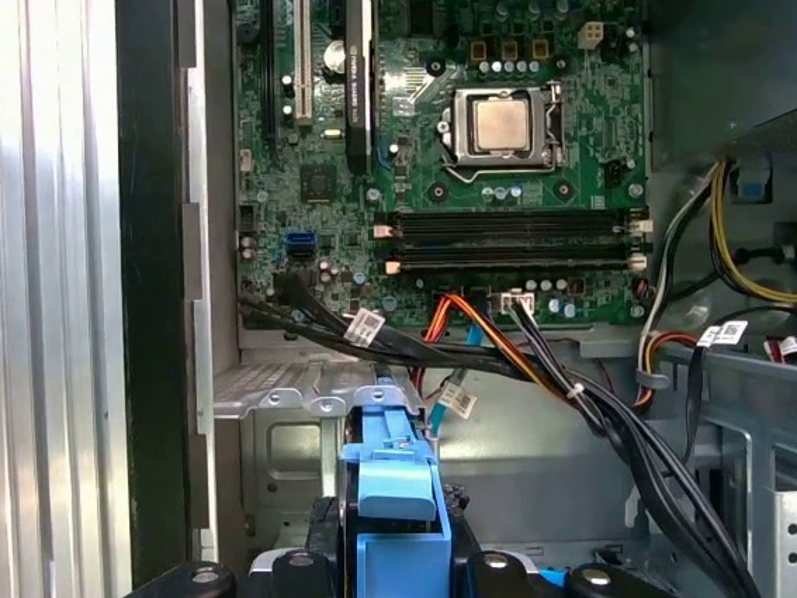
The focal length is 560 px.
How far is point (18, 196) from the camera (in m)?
0.348
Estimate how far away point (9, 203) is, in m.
0.348
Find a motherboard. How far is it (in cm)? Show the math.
Pixel: (440, 113)
Opposite edges: (238, 143), (645, 143)
Size in the image = 645 - 238 = 407 px
Actual size ~ 24.3 cm
Depth = focal length * actual size / size in the image = 560 * 24.3 / 407 = 33.4 cm
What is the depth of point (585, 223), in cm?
32.5
